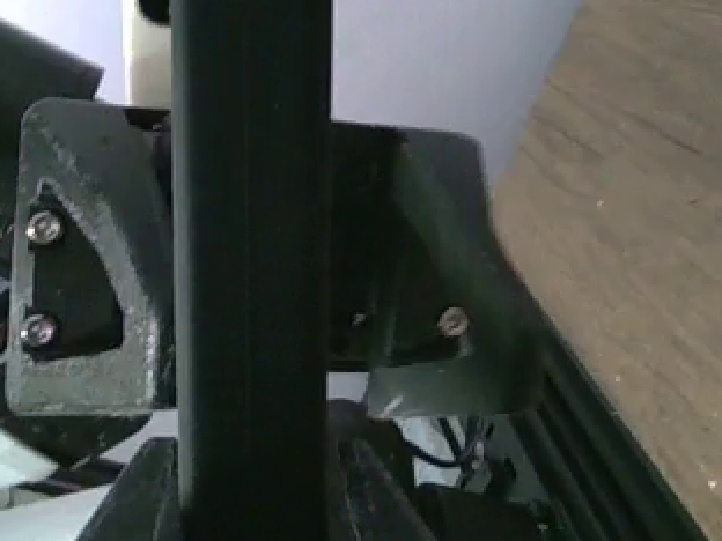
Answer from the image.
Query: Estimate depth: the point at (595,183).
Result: Approx. 20.1 inches.
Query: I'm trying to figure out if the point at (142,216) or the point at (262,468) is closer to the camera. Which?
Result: The point at (262,468).
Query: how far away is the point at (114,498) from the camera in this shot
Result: Approx. 3.1 inches.
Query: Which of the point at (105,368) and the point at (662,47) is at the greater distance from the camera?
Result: The point at (662,47).
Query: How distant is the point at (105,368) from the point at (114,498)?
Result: Approx. 3.0 inches.
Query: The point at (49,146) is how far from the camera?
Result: Approx. 6.6 inches.
